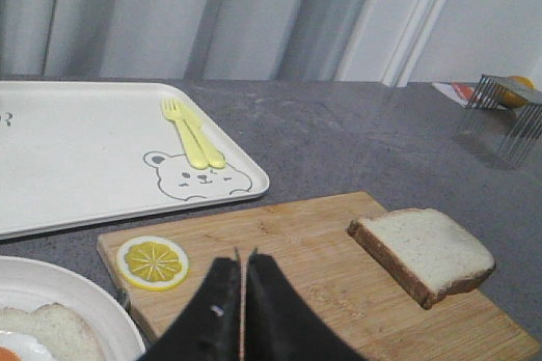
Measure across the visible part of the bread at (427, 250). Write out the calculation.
Real size ≈ 10.5 cm
Opposite edges: (390, 213), (467, 291)
Apparent size = sqrt((467 - 390)^2 + (291 - 213)^2) = 110 px
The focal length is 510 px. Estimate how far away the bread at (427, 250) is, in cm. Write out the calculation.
Distance = focal length * real size / apparent size = 510 * 10.5 / 110 = 48.7 cm
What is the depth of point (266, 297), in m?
0.094
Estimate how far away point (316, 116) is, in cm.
81.3
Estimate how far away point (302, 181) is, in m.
0.625
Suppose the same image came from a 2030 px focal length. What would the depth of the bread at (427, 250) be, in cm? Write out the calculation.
Distance = focal length * real size / apparent size = 2030 * 10.5 / 110 = 193.8 cm
